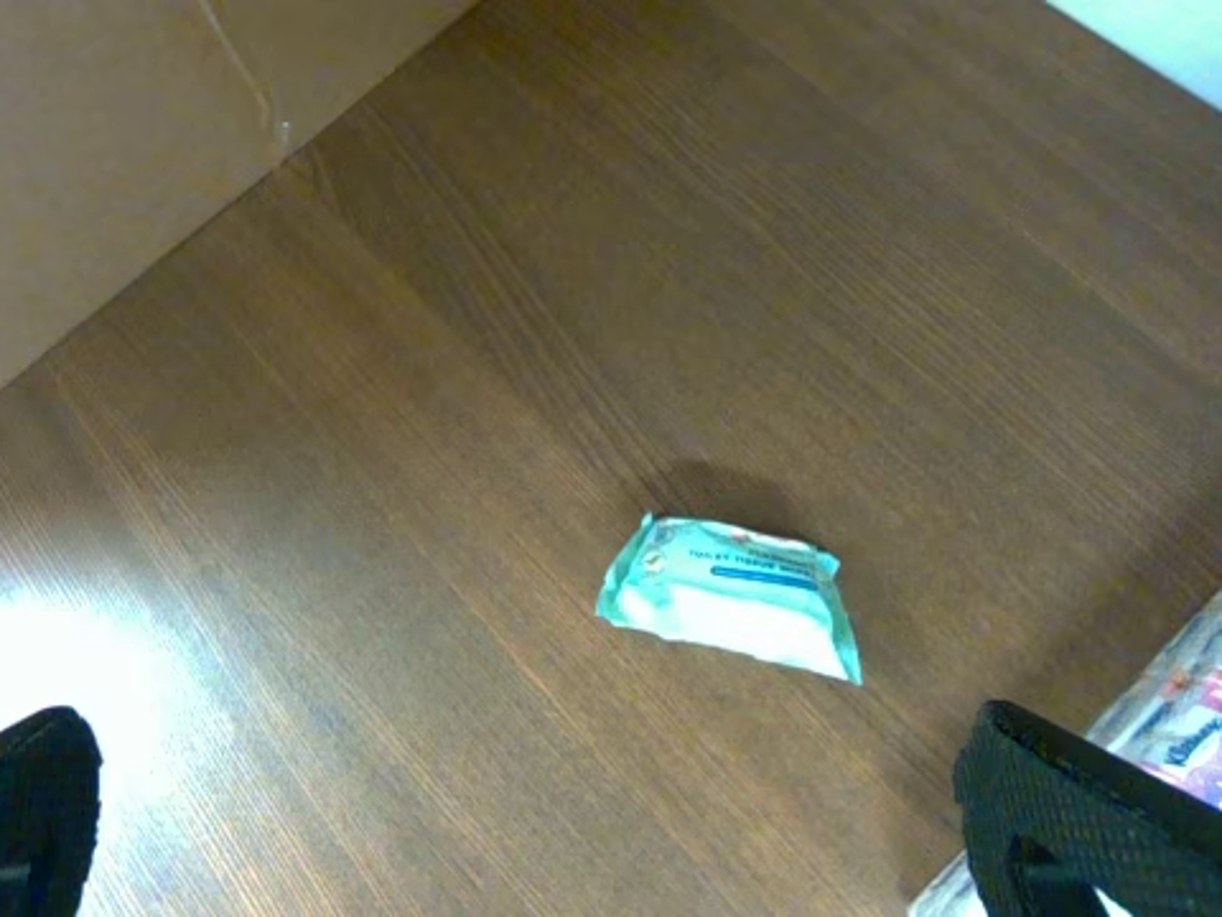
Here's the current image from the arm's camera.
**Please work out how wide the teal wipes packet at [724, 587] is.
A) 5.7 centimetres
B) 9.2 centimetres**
A

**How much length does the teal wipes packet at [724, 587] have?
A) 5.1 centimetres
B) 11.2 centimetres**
B

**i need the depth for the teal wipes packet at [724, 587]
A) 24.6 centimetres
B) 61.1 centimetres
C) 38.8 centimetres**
C

